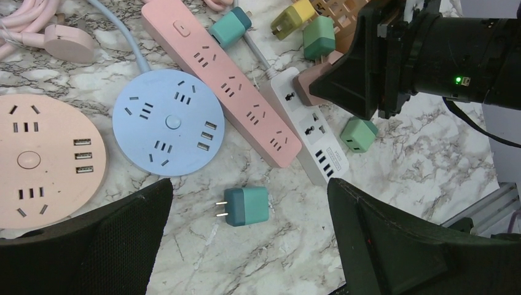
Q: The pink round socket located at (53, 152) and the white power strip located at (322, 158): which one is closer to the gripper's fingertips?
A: the pink round socket
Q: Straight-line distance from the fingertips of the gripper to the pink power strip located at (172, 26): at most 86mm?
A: no
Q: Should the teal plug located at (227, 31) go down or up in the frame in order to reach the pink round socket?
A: down
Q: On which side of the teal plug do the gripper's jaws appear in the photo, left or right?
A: right
